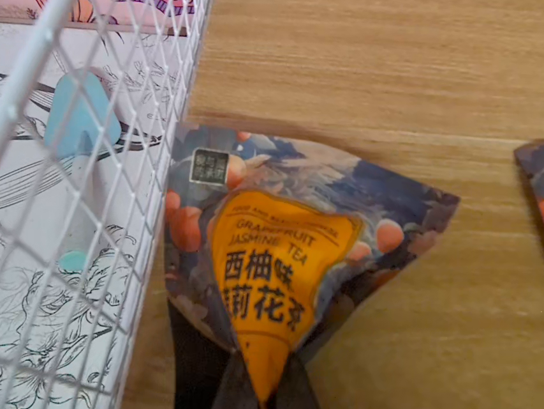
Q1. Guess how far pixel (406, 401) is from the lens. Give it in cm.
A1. 10.6cm.

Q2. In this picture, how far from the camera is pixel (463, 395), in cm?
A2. 10.7cm.

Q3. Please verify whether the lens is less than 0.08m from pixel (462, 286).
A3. No.

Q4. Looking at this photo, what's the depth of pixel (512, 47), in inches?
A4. 5.9in.

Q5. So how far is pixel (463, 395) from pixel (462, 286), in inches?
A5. 0.9in.

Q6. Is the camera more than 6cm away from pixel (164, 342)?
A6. Yes.

